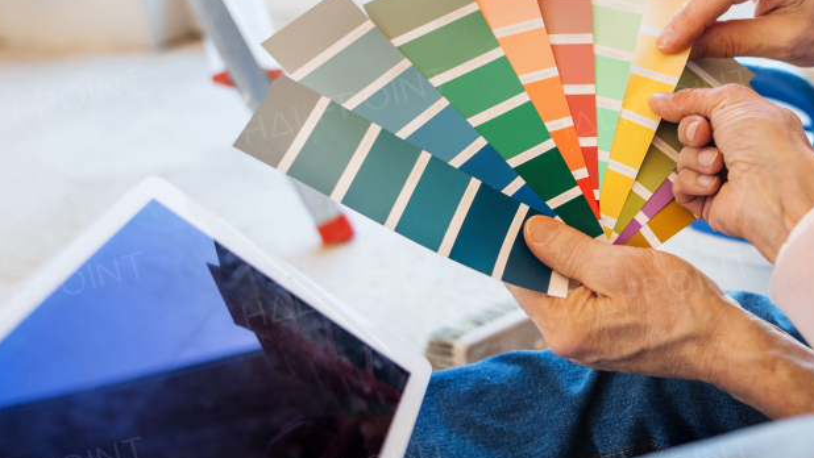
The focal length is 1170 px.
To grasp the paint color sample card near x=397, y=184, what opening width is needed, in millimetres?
39
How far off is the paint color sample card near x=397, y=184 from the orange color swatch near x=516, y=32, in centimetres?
10.6
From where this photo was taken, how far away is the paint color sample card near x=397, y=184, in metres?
0.556
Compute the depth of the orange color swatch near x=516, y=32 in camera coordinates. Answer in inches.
23.5
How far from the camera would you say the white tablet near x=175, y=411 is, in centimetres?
44.6
